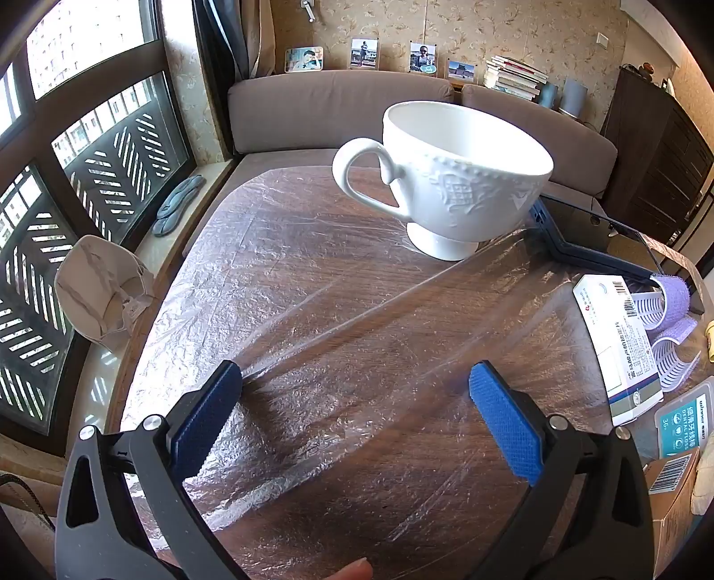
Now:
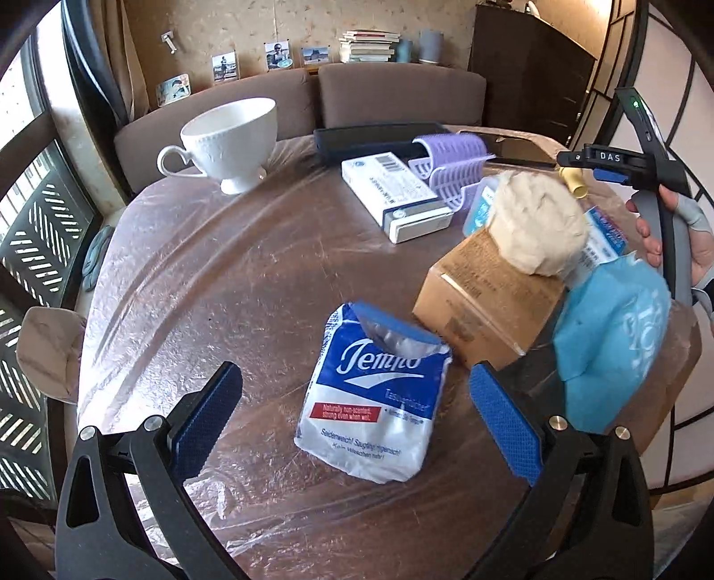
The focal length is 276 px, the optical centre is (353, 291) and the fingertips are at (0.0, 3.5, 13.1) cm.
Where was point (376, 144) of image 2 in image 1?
[609, 258]
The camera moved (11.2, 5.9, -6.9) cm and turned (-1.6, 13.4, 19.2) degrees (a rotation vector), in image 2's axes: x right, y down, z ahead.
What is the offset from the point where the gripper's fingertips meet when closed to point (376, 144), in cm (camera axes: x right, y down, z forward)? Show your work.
Same point in image 1: (609, 258)
Lens distortion: too large to triangulate
Estimated depth ~ 24.1 cm
Right of the camera ~ 2.3 cm
Down from the camera ~ -14.4 cm
From the fingertips = (right, down, depth) - fingertips = (2.3, -14.4, 24.1) - (0.0, 3.5, 13.1) = (2.3, -17.9, 11.0) cm
Is that point where the fingertips would close? no
